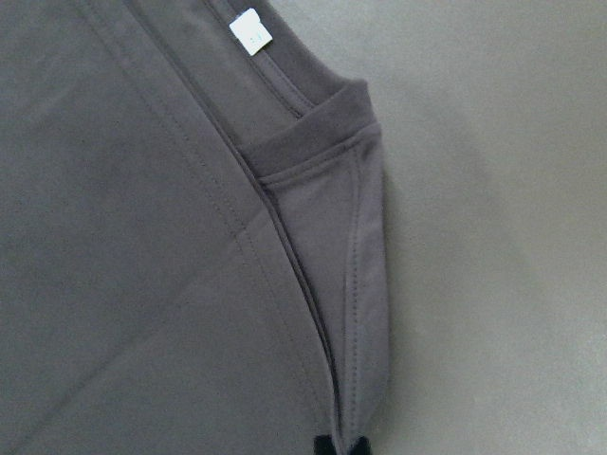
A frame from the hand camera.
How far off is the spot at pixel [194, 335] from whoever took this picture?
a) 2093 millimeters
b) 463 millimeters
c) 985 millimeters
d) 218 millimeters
d)
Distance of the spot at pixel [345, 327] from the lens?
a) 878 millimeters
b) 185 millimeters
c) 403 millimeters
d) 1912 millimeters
b)
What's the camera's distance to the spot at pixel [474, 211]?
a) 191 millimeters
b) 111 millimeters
a)
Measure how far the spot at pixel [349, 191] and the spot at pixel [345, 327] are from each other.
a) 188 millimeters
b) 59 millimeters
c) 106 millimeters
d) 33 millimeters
b)
